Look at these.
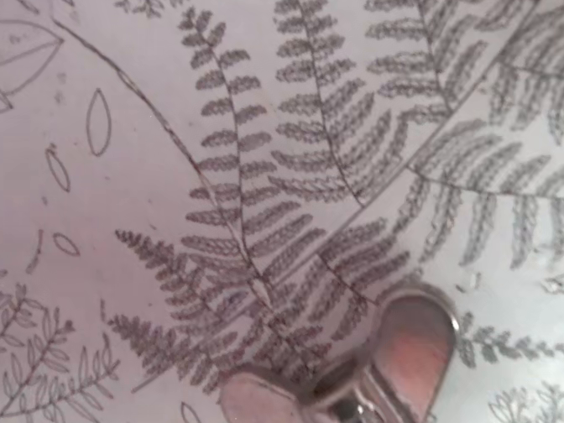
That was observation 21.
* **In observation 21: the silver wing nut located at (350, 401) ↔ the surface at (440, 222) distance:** 1.5 inches
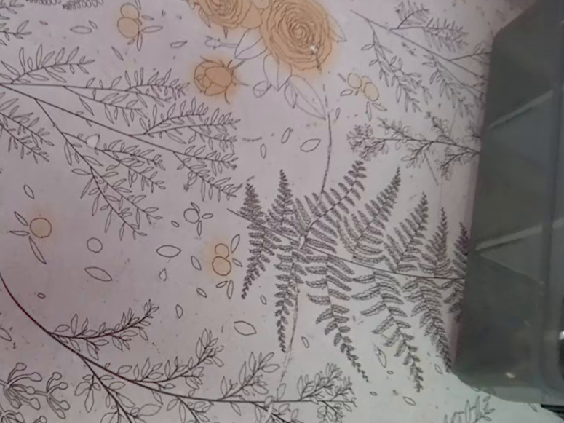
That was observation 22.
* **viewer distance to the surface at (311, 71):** 10.7 inches
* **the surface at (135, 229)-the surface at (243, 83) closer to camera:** the surface at (135, 229)
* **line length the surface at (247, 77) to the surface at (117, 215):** 3.7 inches
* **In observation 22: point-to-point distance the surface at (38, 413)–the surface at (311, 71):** 7.9 inches
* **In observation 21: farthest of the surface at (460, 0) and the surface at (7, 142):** the surface at (7, 142)
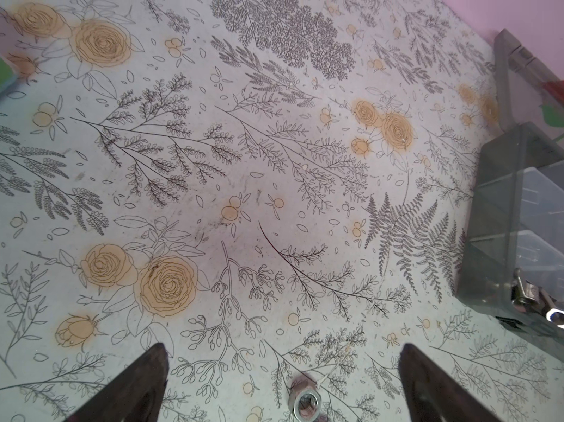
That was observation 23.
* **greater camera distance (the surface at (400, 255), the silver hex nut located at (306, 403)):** the surface at (400, 255)
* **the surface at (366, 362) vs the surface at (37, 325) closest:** the surface at (37, 325)
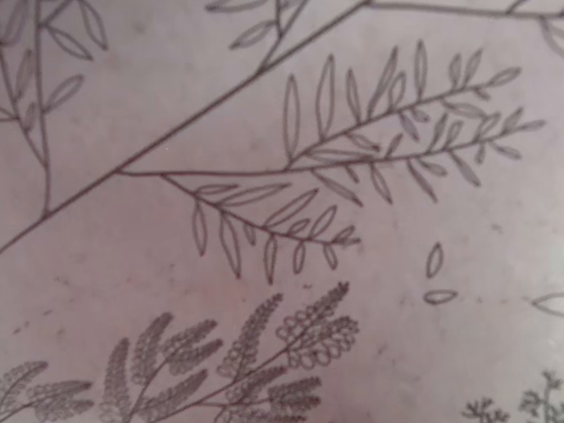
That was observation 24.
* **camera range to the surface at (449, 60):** 2.8 inches
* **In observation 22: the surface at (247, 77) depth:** 9.9 inches
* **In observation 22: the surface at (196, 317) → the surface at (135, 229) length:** 1.7 inches
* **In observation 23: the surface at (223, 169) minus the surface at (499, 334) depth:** -1.8 inches
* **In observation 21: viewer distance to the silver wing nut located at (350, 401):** 4.5 inches
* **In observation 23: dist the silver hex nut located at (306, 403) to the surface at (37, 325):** 7.3 inches
